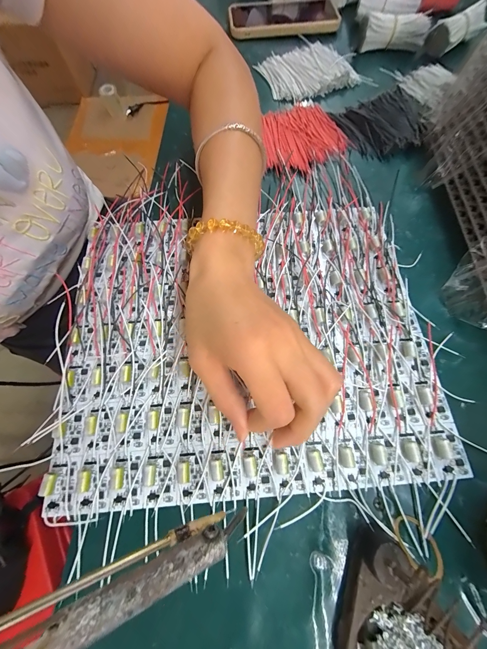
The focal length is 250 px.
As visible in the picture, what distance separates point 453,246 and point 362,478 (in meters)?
0.227

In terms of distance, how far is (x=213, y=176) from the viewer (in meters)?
0.218

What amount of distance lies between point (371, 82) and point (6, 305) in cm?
51.0

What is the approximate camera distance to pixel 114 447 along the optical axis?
0.176 meters

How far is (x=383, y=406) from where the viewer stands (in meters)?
0.185

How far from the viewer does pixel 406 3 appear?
1.167ft

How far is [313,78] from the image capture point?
13.30 inches

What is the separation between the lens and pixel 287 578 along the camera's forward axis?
0.153 metres

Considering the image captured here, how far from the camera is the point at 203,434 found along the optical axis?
0.589 feet

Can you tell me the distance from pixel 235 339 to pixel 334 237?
0.166m

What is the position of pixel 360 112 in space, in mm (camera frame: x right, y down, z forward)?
(144, -261, 303)

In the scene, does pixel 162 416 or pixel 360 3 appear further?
pixel 360 3

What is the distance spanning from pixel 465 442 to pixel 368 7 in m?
0.575

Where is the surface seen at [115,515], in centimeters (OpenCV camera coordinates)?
(-8.5, 12.7, 16.3)

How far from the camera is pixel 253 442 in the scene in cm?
17.7

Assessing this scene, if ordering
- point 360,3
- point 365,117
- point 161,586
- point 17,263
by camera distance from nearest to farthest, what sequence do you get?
point 161,586 → point 17,263 → point 365,117 → point 360,3

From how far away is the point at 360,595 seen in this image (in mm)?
142

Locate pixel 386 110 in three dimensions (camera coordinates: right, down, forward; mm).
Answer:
(171, -258, 296)

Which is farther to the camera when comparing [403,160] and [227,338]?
[403,160]

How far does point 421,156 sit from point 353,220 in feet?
0.382

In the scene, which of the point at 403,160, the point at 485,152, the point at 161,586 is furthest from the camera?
the point at 403,160

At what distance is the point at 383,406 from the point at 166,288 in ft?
0.662

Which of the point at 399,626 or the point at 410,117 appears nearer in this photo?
the point at 399,626
